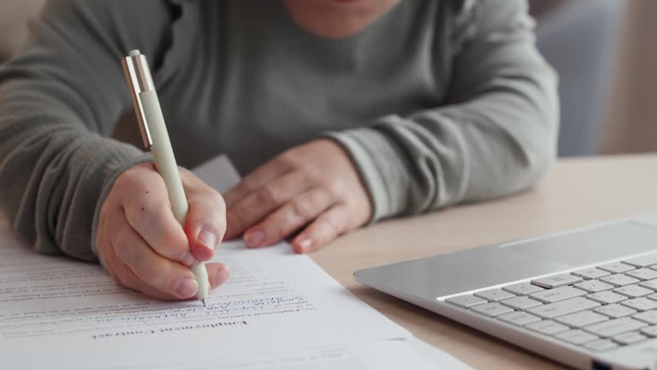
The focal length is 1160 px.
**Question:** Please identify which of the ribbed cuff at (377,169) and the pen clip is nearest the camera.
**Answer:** pen clip

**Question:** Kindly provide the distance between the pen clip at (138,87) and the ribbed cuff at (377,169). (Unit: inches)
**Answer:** 8.5

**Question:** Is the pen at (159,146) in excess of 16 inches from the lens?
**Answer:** yes

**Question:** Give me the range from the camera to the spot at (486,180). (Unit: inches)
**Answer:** 30.5

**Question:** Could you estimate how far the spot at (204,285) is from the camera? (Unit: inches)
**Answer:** 21.8

